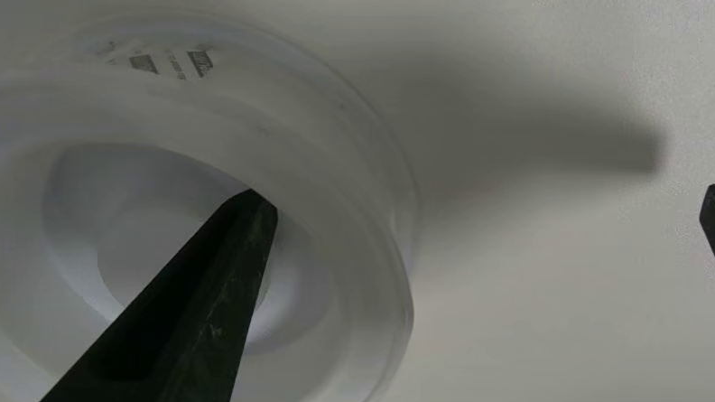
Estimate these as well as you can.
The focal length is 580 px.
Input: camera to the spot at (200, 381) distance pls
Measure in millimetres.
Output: 87 mm
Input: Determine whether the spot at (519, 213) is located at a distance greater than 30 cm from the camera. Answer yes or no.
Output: No
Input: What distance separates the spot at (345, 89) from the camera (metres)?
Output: 0.138 m
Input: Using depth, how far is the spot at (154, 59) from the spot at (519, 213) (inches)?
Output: 3.7 in
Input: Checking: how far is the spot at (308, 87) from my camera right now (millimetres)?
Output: 138 mm
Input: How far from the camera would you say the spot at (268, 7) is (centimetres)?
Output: 13.0 cm
